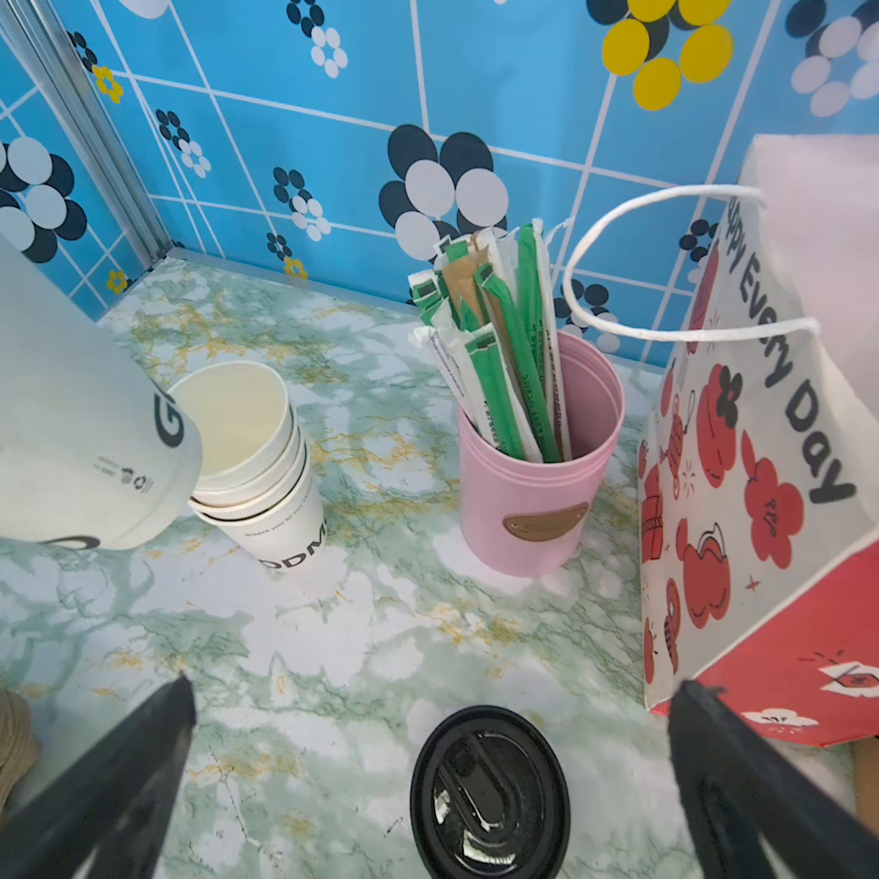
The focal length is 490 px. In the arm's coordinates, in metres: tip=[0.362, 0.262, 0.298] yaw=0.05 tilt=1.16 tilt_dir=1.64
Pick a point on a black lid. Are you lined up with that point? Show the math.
Black lid: pixel (488, 795)
Spot straight below the gripper: (450, 806)
Gap right in the picture ≈ 0.022 m
Gap up in the picture ≈ 0.004 m
Picture right, in the arm's axes = (cos(yaw), sin(yaw)) = (cos(0.05), sin(0.05)) = (0.999, 0.050)
Picture up, in the arm's axes = (-sin(yaw), cos(yaw)) = (-0.050, 0.999)
Move = gap right × picture right + gap up × picture up = 0.022 × (0.999, 0.050) + 0.004 × (-0.050, 0.999) = (0.022, 0.005) m
Target = tip + move = (0.362, 0.262) + (0.022, 0.005) = (0.384, 0.267) m
Distance to move = √(0.022² + 0.005²) = 0.023 m
Lined up (within 0.02 m)? 0.023 ≥ 0.02, so no
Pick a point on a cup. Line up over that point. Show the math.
Cup: pixel (528, 502)
Spot straight below the gripper: (450, 806)
Gap right in the picture ≈ 0.056 m
Gap up in the picture ≈ 0.137 m
Picture right, in the arm's axes = (cos(yaw), sin(yaw)) = (cos(0.05), sin(0.05)) = (0.999, 0.050)
Picture up, in the arm's axes = (-sin(yaw), cos(yaw)) = (-0.050, 0.999)
Move = gap right × picture right + gap up × picture up = 0.056 × (0.999, 0.050) + 0.137 × (-0.050, 0.999) = (0.049, 0.140) m
Target = tip + move = (0.362, 0.262) + (0.049, 0.140) = (0.411, 0.402) m
Distance to move = √(0.049² + 0.140²) = 0.148 m
Lined up before moving (within 0.02 m)? 0.148 ≥ 0.02, so no
